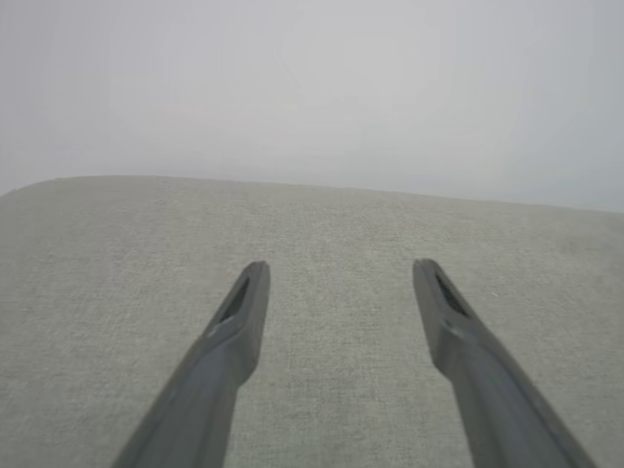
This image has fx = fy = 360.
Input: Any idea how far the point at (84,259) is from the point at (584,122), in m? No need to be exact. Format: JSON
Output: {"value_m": 0.65}
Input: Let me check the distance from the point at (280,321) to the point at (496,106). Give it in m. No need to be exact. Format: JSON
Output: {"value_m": 0.45}
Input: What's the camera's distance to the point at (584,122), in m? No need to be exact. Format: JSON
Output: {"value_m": 0.50}
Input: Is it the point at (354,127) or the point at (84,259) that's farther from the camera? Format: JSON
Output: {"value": "point at (354,127)"}
